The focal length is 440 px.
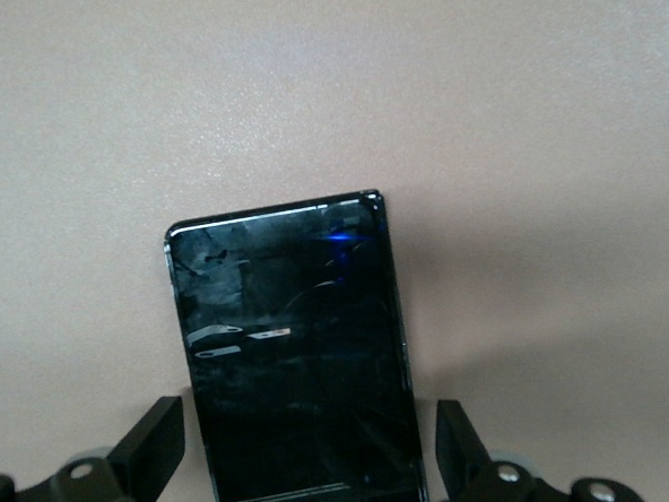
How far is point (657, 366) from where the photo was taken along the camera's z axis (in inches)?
5.85

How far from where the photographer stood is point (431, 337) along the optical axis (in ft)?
0.49

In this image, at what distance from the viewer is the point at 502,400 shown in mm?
151

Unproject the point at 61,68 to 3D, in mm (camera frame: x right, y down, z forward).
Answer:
(-89, -60, 143)

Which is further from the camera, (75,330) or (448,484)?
(75,330)

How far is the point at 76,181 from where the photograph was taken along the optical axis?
14.7 cm

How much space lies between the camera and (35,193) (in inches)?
5.81

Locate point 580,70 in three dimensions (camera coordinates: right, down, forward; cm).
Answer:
(8.0, -5.9, 14.0)

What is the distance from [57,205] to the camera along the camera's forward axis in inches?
5.82

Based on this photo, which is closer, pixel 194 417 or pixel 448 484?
pixel 448 484

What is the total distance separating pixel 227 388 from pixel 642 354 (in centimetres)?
14.1

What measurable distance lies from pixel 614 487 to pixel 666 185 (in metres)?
0.10

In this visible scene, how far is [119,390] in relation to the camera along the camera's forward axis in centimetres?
15.4

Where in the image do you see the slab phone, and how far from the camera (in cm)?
(288, 352), 13.9 cm

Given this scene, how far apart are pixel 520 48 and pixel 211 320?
0.13 metres

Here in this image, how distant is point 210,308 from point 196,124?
60 millimetres

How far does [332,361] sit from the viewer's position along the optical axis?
0.14 metres
